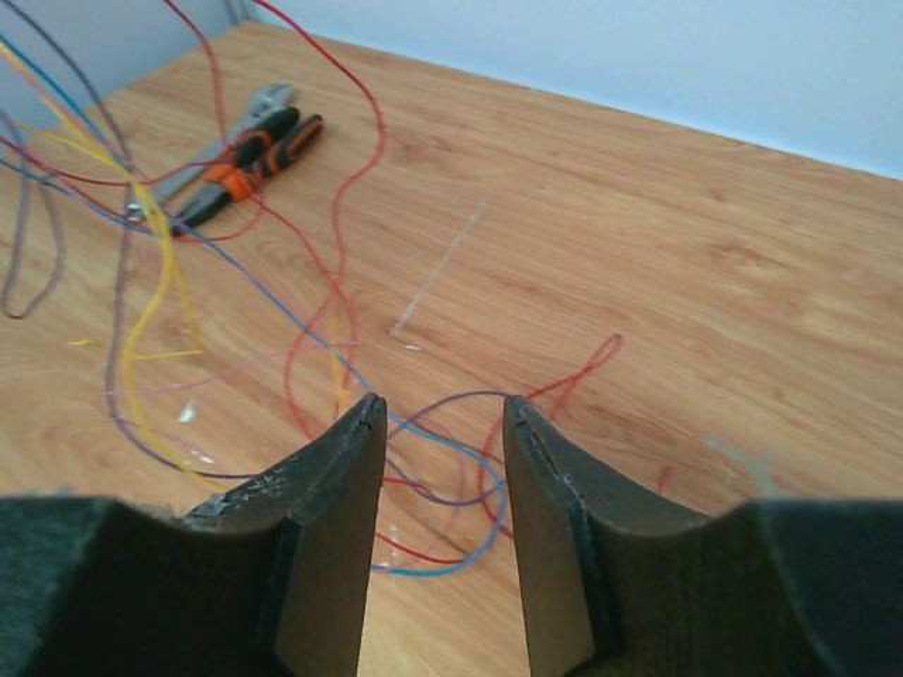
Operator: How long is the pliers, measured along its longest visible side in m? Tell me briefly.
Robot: Around 0.17 m long.
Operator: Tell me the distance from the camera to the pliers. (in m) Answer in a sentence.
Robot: The pliers sit about 0.56 m away.
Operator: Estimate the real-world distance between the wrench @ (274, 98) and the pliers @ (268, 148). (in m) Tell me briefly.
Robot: Around 0.09 m, point to point.
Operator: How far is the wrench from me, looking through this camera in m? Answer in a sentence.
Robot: Its depth is about 0.61 m.
